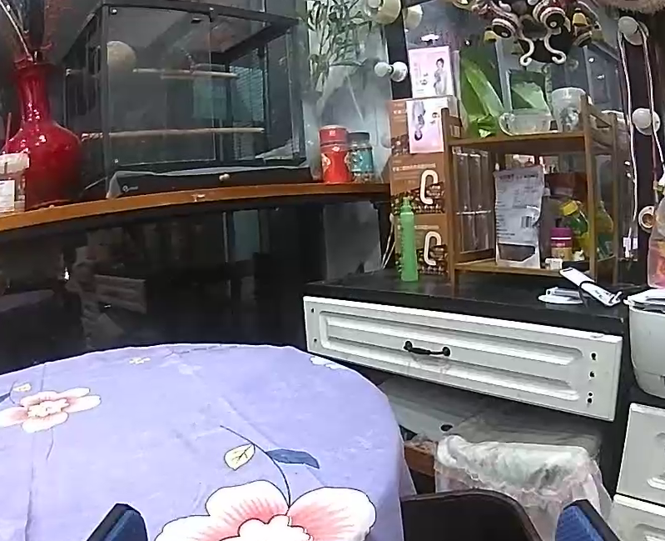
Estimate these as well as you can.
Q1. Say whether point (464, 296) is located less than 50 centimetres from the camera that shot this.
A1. Nope

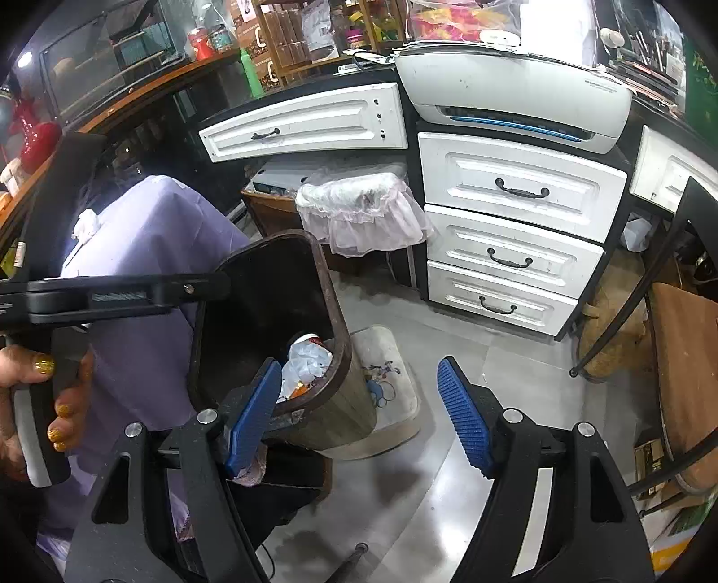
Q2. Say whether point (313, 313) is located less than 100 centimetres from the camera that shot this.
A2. Yep

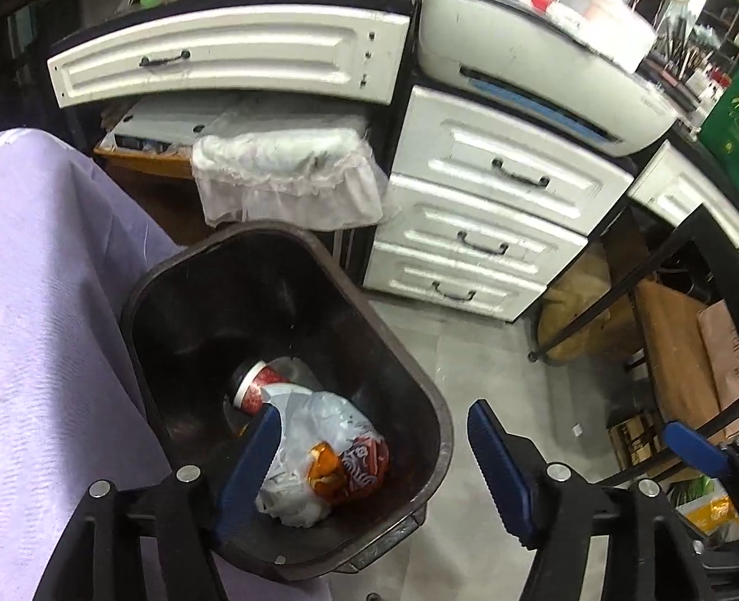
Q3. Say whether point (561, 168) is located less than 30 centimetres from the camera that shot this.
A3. Nope

